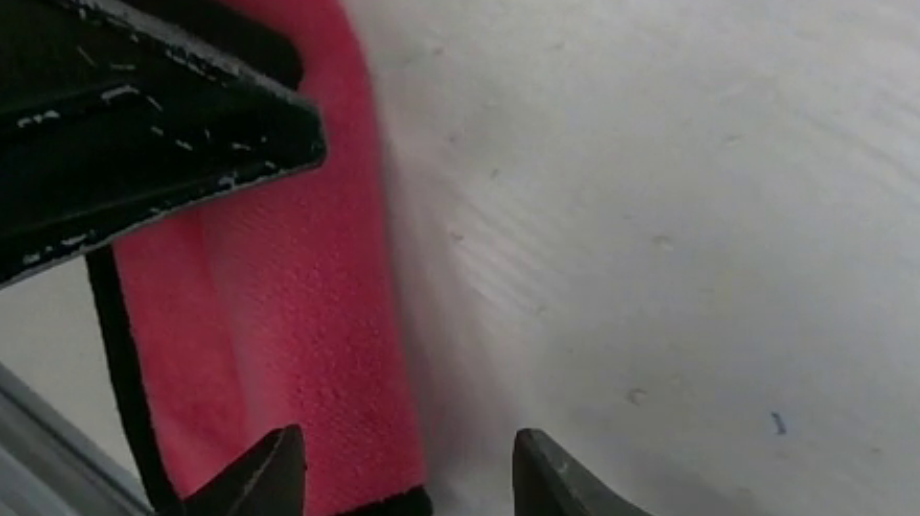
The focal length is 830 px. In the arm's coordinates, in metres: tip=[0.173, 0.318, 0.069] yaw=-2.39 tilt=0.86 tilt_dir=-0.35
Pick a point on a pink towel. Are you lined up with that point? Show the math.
Pink towel: pixel (245, 306)
Where the gripper would land if lowered straight down: (522, 392)
Gap right in the image ≈ -0.059 m
Gap up in the image ≈ 0.022 m
Image right, in the arm's axes = (cos(yaw), sin(yaw)) = (cos(-2.39), sin(-2.39)) = (-0.731, -0.683)
Image up, in the arm's axes = (-sin(yaw), cos(yaw)) = (0.683, -0.731)
Move = gap right × image right + gap up × image up = -0.059 × (-0.731, -0.683) + 0.022 × (0.683, -0.731) = (0.058, 0.024) m
Target = tip + move = (0.173, 0.318) + (0.058, 0.024) = (0.231, 0.342) m
Length of the move = √(0.058² + 0.024²) = 0.063 m
Lined up (within 0.02 m)? 0.063 ≥ 0.02, so no
